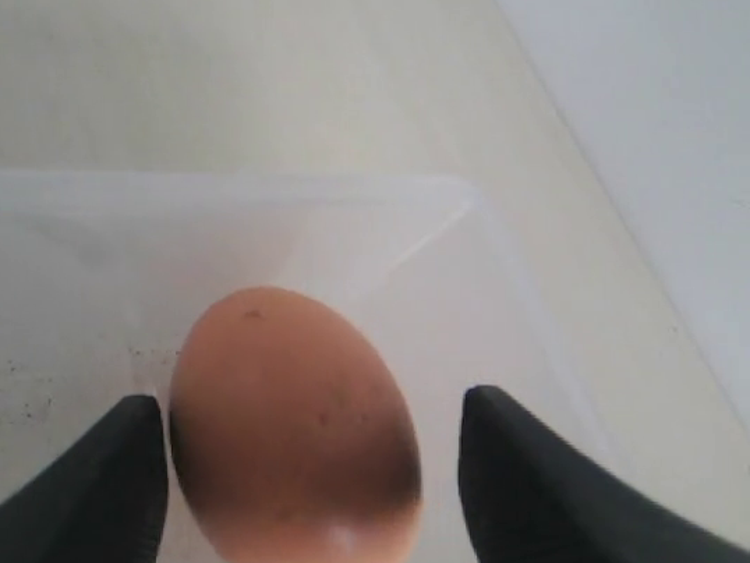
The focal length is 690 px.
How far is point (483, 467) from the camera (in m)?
0.106
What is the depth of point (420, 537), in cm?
16.3
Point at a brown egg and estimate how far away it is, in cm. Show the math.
Location: (296, 450)
Opposite edges: (188, 502), (401, 396)
Apparent size = √((401 − 188)² + (502 − 396)²) = 238 px
Real size ≈ 4.0 cm
Distance from the camera = focal length × real size / apparent size = 690 × 4.0 / 238 = 11.6 cm
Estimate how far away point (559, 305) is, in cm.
24.2
